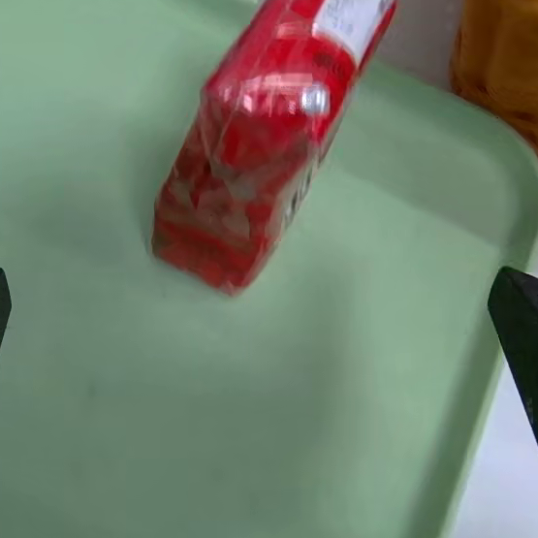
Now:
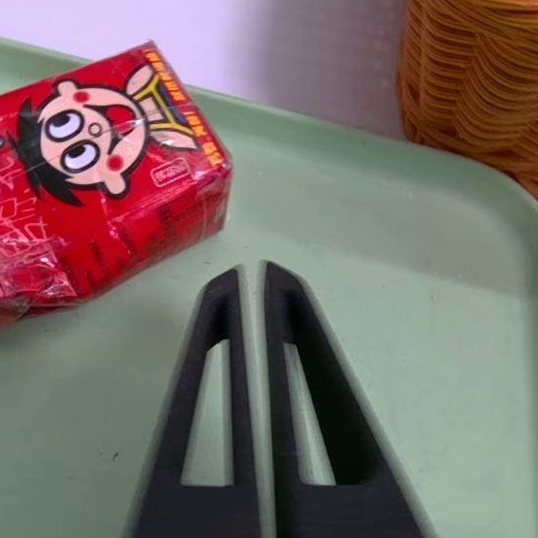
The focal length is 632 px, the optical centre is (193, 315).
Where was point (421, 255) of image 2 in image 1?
[423, 193]
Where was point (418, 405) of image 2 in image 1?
[376, 314]
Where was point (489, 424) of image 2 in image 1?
[431, 342]
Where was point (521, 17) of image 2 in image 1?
out of view
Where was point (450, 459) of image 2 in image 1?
[388, 361]
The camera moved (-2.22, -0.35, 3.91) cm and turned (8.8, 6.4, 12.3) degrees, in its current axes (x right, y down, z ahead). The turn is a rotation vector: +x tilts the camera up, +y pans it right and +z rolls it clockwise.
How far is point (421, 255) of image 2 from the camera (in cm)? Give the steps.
Match in image 1: (423, 193)
Lens distortion: small
Corrected for the turn = (423, 193) rotated by (-8.8, -6.4, -12.3) degrees = (323, 257)
Disparity in x = 323 - 421 = -98 px
Pixels from centre = 323 - 193 = 130 px
Depth = (focal length · move right - pixels from centre · move ahead) / disparity = (632 · (-2.22) - 130 · 3.91) / (-98) = (-1403.04 - 508.3) / (-98) = -1911.34 / (-98) = 19.5 cm
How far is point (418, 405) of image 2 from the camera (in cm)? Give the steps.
Match in image 1: (376, 314)
Lens distortion: small
Corrected for the turn = (376, 314) rotated by (-8.8, -6.4, -12.3) degrees = (309, 379)
Disparity in x = 309 - 418 = -109 px
Pixels from centre = 309 - 193 = 116 px
Depth = (focal length · move right - pixels from centre · move ahead) / disparity = (632 · (-2.22) - 116 · 3.91) / (-109) = (-1403.04 - 453.56) / (-109) = -1856.6 / (-109) = 17.0 cm
